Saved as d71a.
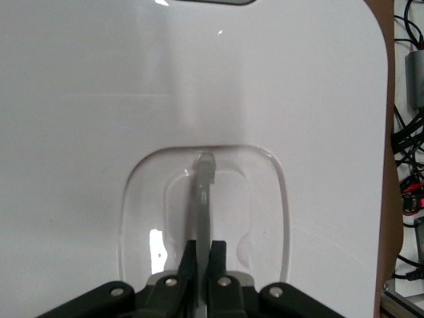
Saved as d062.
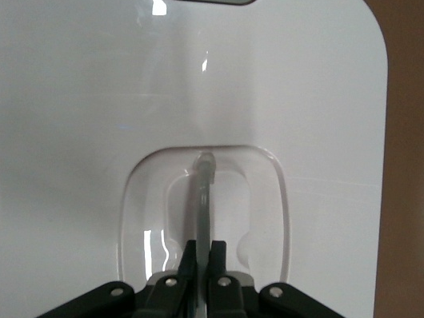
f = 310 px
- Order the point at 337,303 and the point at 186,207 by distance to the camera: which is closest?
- The point at 186,207.
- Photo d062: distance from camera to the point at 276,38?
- 16 cm.
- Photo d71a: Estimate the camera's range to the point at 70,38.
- 15 cm.
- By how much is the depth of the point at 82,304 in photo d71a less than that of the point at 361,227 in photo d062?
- 8 cm.
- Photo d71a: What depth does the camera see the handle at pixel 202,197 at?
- 15 cm.
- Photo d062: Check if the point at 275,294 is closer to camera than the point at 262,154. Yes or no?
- Yes.
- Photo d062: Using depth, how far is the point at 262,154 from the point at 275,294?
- 8 cm.
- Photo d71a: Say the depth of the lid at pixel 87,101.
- 16 cm.
